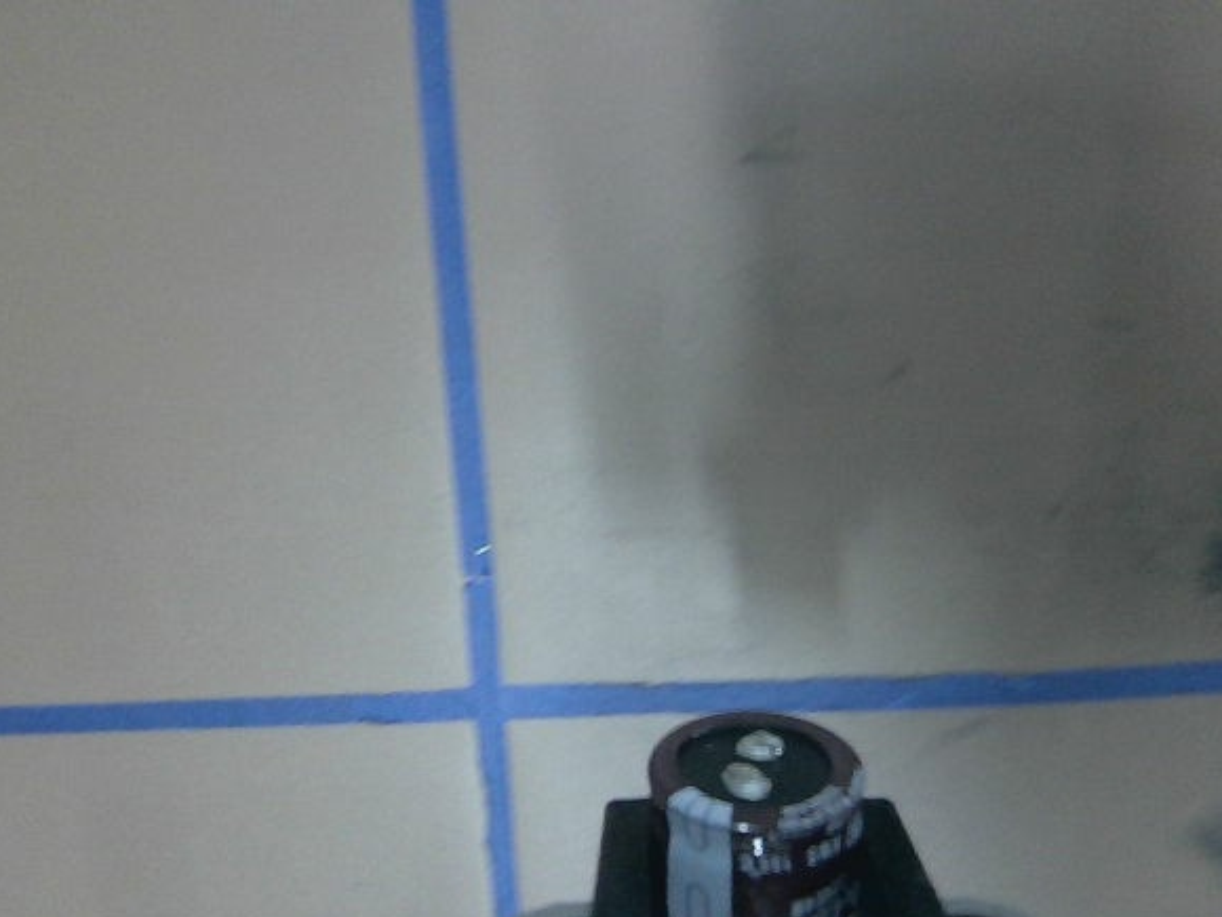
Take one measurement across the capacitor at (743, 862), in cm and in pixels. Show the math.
Physical size: about 2.7 cm
Endpoints: (658, 862), (854, 862)
Size in pixels = 854 - 658 = 196 px
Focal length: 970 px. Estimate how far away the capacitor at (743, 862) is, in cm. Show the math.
Depth = focal length * physical size / size in pixels = 970 * 2.7 / 196 = 13.4 cm
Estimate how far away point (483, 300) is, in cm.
28.7
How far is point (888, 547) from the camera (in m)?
0.289
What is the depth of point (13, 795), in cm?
32.4
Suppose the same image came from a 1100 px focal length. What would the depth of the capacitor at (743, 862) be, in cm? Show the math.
Depth = focal length * physical size / size in pixels = 1100 * 2.7 / 196 = 15.2 cm
